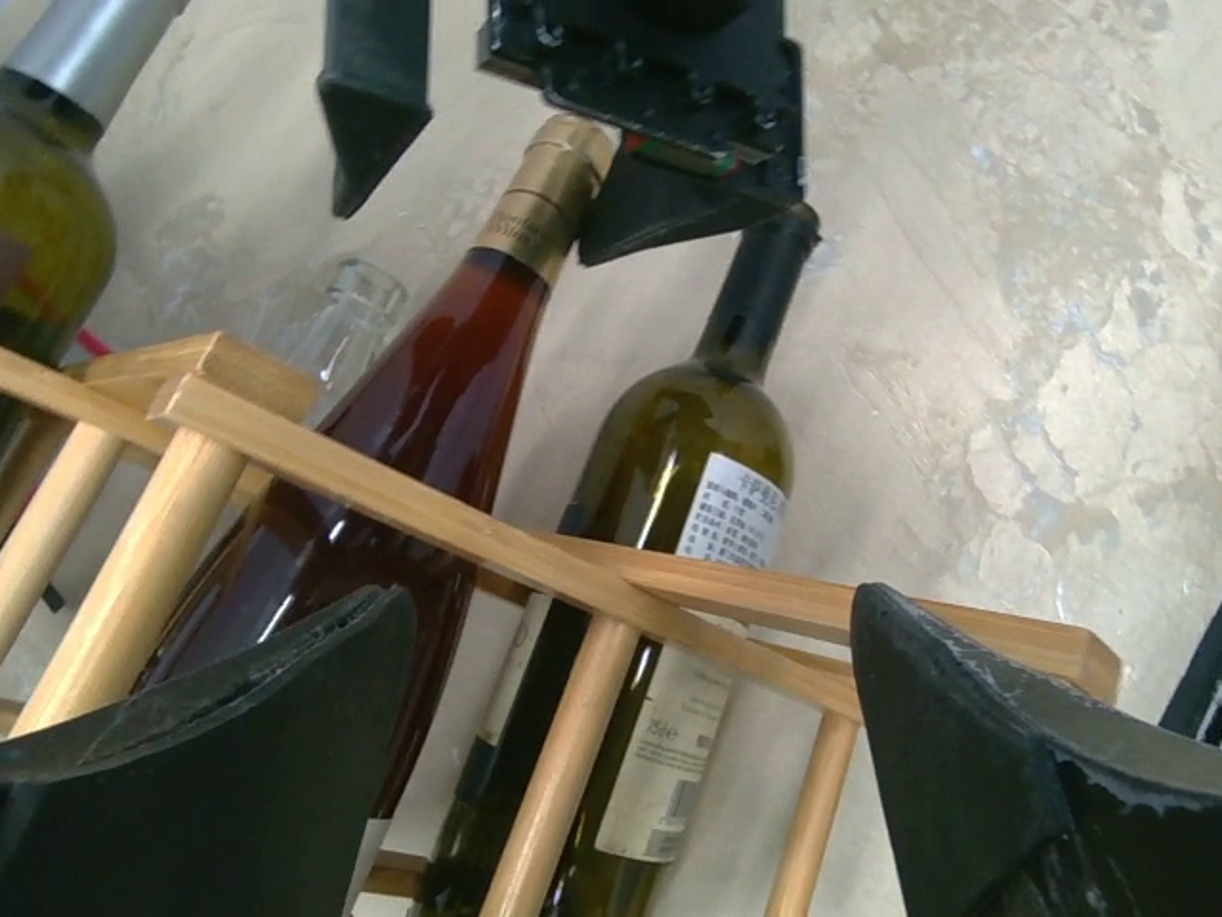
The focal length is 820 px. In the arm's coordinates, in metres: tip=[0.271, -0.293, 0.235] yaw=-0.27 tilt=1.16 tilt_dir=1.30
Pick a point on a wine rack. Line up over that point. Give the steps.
Wine rack: at (189, 405)
Where the gripper would land: (639, 644)
Offset right in the picture: about -0.074 m
Offset up in the picture: about 0.029 m
Picture right, in the arm's axes = (cos(yaw), sin(yaw)) = (cos(-0.27), sin(-0.27)) = (0.964, -0.267)
Picture up, in the arm's axes = (-sin(yaw), cos(yaw)) = (0.267, 0.964)
Move = offset right * picture right + offset up * picture up = -0.074 * (0.964, -0.267) + 0.029 * (0.267, 0.964) = (-0.064, 0.048) m
Target = tip + move = (0.271, -0.293) + (-0.064, 0.048) = (0.207, -0.245) m
Distance to move = sqrt((-0.064)^2 + 0.048^2) = 0.080 m
Lined up already (within 0.02 m)? 0.080 >= 0.02, so no
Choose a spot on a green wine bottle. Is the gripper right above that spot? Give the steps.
Green wine bottle: at (690, 467)
Where the gripper would land: (639, 644)
Offset right in the picture: about 0.014 m
Offset up in the picture: about 0.061 m
Picture right, in the arm's axes = (cos(yaw), sin(yaw)) = (cos(-0.27), sin(-0.27)) = (0.964, -0.267)
Picture up, in the arm's axes = (-sin(yaw), cos(yaw)) = (0.267, 0.964)
Move = offset right * picture right + offset up * picture up = 0.014 * (0.964, -0.267) + 0.061 * (0.267, 0.964) = (0.030, 0.055) m
Target = tip + move = (0.271, -0.293) + (0.030, 0.055) = (0.301, -0.238) m
Distance to move = sqrt(0.030^2 + 0.055^2) = 0.063 m
Lined up (within 0.02 m)? 0.063 >= 0.02, so no
